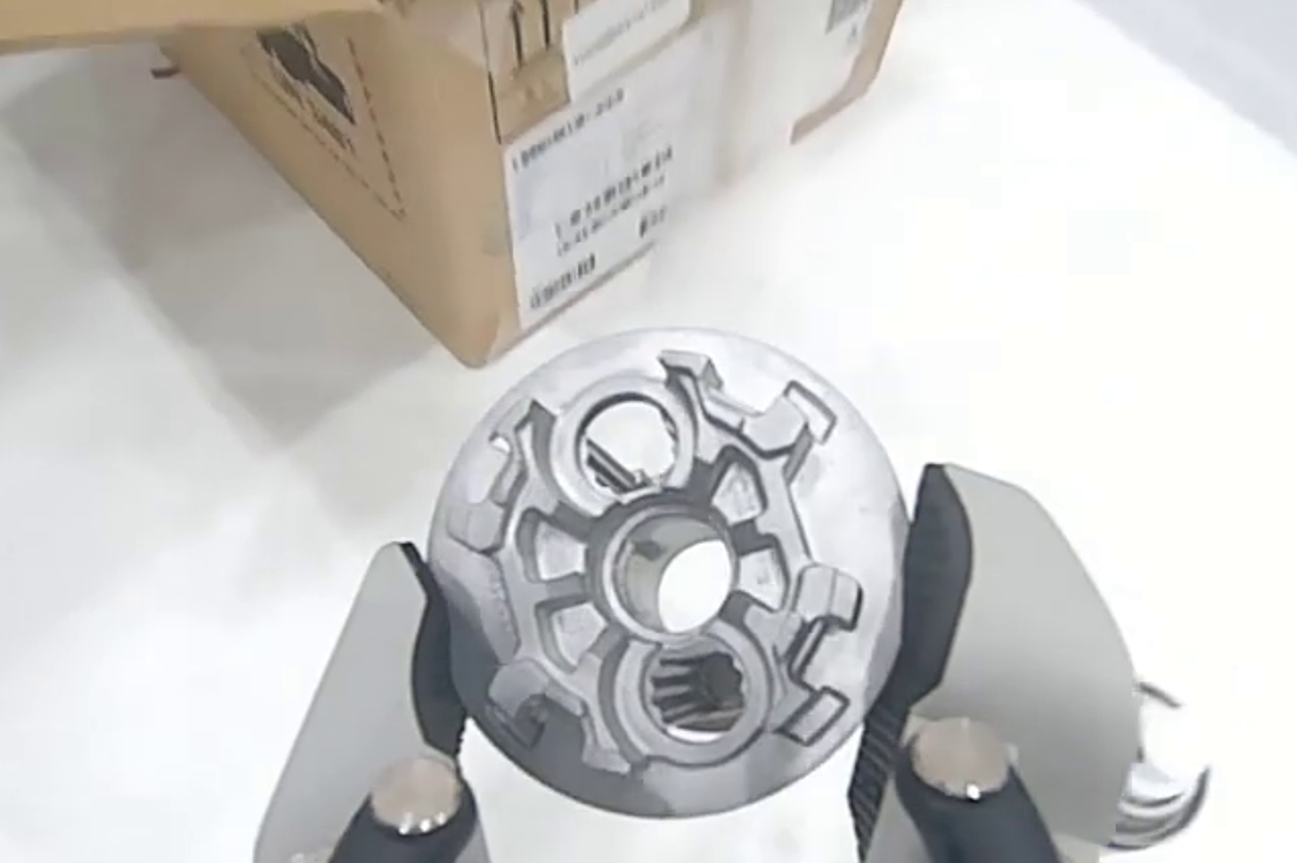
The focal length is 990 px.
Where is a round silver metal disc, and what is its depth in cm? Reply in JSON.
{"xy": [664, 550], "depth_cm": 11.7}
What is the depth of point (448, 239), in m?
0.310
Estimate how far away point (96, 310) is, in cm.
37.4
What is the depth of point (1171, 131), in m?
0.449
